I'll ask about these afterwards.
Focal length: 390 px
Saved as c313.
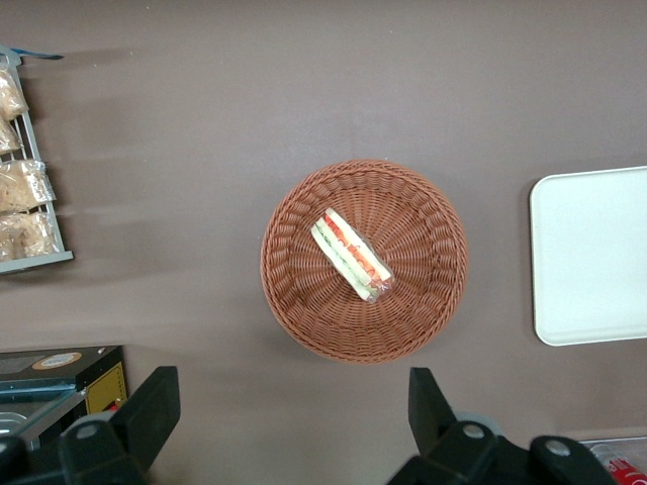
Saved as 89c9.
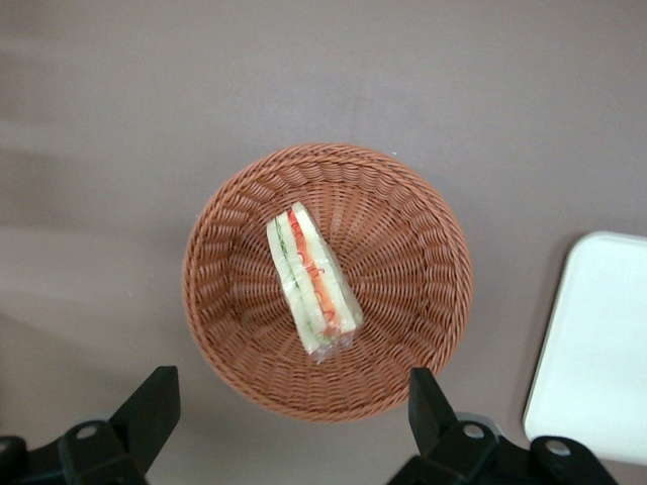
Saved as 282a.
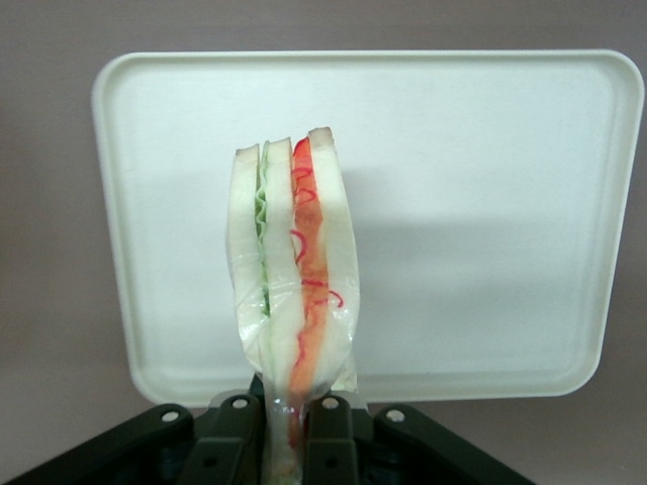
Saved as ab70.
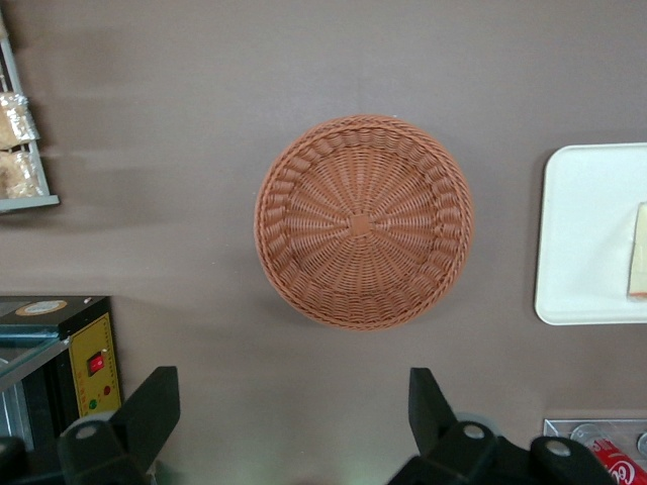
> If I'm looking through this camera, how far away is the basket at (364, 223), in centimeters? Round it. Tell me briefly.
Approximately 57 centimetres.
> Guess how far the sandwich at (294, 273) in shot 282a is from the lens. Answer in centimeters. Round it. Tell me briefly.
The camera is 14 centimetres from the sandwich at (294, 273) in shot 282a.
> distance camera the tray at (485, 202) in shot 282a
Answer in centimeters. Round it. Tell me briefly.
It's about 30 centimetres away.
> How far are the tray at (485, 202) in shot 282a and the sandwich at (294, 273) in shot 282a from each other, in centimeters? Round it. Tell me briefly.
About 21 centimetres apart.
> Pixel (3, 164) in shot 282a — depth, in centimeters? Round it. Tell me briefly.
Roughly 28 centimetres.
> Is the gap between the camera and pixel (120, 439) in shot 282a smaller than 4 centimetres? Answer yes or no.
no
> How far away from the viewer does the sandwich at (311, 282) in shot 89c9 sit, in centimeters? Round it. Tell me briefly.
About 35 centimetres.
